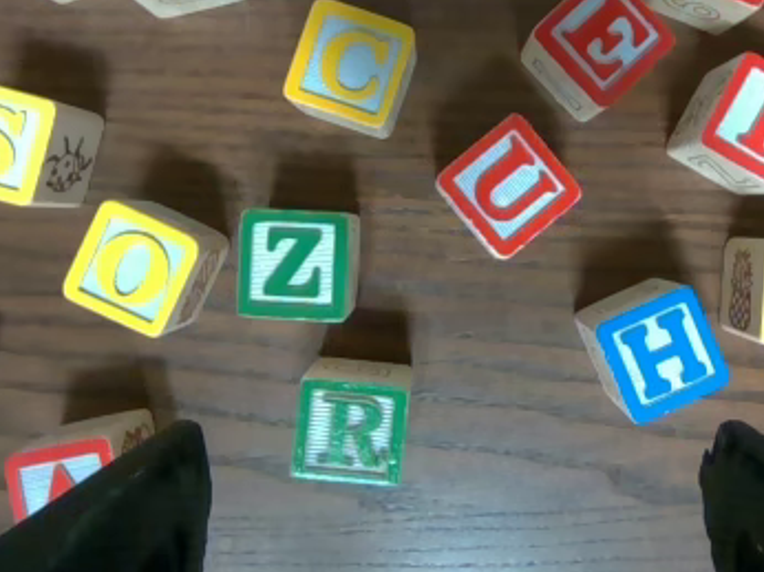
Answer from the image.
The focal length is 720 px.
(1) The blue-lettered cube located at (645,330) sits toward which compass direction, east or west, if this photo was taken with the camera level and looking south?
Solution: west
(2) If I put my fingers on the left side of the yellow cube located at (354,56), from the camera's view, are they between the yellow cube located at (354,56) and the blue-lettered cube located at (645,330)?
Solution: no
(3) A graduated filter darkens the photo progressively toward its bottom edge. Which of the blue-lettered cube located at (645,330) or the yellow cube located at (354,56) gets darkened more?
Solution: the blue-lettered cube
